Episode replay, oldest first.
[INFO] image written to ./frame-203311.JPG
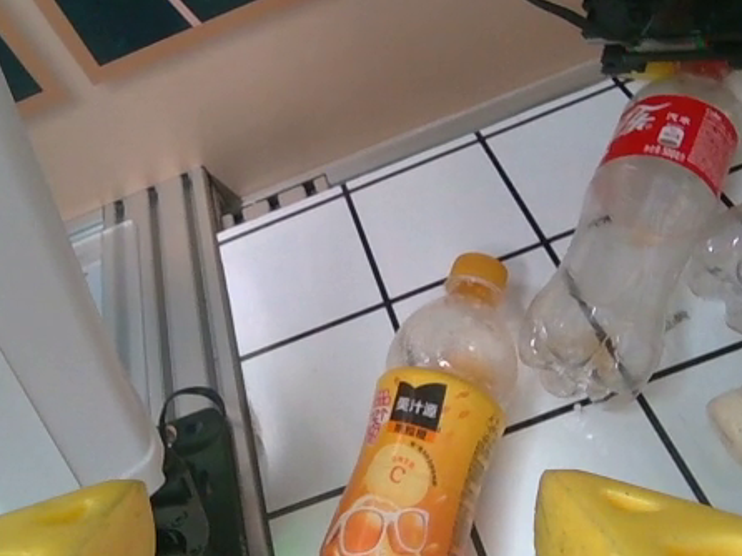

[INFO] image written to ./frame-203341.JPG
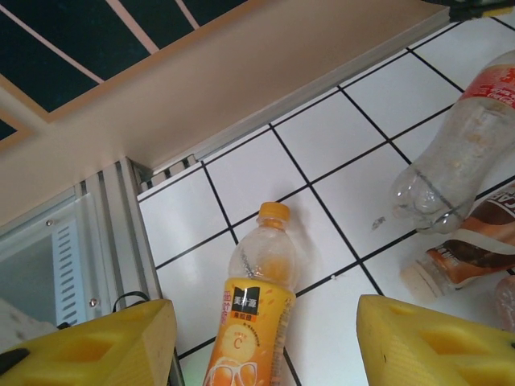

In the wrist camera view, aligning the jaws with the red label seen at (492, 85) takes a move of 0.204 m to the right and 0.036 m up.
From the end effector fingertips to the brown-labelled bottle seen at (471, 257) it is 0.218 m.
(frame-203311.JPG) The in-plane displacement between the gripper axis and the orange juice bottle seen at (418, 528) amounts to 0.034 m to the right and 0.138 m down.
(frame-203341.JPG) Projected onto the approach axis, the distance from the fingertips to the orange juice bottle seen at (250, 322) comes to 0.107 m.
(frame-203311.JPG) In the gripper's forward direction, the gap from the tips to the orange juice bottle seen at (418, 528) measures 0.120 m.
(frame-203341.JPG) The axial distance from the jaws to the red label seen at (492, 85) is 0.224 m.
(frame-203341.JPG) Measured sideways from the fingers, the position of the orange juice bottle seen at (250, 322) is 0.008 m to the left.
